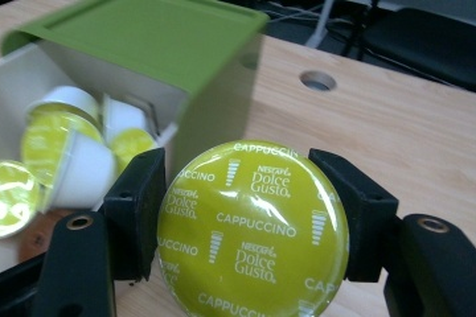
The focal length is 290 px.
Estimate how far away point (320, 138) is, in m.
0.32
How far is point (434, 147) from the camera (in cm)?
31.6
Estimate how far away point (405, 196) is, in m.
0.27
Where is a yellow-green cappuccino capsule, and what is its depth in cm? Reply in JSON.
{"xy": [251, 231], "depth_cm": 7.2}
